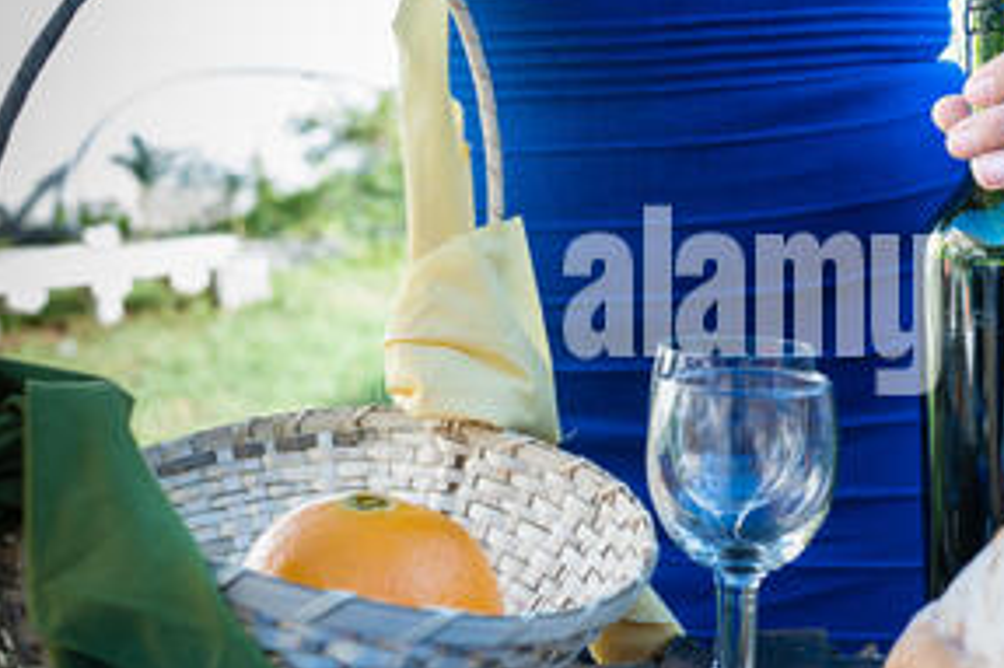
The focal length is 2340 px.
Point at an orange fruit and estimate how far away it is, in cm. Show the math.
Location: (379, 554)
Edges: (264, 533), (495, 575)
Size in pixels = √((495 - 264)² + (575 - 533)²) = 235 px
True size ≈ 8.9 cm
Distance from the camera = focal length · true size / size in pixels = 2340 · 8.9 / 235 = 88.6 cm
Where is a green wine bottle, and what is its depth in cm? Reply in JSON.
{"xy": [998, 344], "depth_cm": 100.6}
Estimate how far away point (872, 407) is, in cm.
135.8
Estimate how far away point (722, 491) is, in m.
0.90
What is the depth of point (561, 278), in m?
1.34
